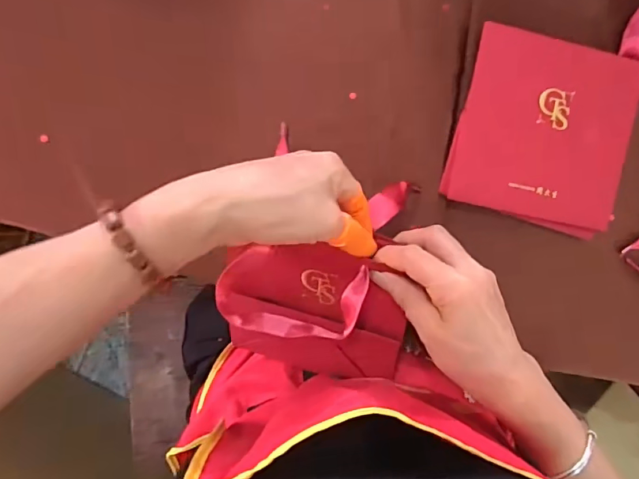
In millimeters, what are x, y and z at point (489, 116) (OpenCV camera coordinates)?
(137, -99, 353)

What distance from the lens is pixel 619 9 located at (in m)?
0.357

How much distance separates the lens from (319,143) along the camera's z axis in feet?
1.224

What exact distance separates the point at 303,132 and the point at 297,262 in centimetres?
10.6

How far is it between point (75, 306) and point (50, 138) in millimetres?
187

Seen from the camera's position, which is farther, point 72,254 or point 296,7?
point 296,7

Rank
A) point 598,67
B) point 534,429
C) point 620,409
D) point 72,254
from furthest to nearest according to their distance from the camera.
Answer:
point 620,409, point 598,67, point 534,429, point 72,254

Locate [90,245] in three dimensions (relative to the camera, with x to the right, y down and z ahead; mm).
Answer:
(-102, 3, 234)

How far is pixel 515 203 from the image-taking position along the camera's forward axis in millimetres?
356

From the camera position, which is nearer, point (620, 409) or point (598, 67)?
point (598, 67)

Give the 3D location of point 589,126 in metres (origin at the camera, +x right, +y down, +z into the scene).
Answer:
(0.219, -0.092, 0.345)

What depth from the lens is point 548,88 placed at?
13.46 inches

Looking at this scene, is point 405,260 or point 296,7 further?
point 296,7

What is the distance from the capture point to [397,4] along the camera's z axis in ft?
1.196

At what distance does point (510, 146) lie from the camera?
35.5 cm

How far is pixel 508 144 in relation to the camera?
35.5 centimetres

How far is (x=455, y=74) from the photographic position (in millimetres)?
366

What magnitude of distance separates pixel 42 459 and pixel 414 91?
24.59 inches

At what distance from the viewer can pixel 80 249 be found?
0.233m

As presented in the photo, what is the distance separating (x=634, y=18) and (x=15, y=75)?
47.8cm

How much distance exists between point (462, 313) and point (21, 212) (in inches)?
12.75

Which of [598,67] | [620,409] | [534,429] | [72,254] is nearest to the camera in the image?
[72,254]

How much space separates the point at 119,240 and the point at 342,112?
21.1 centimetres
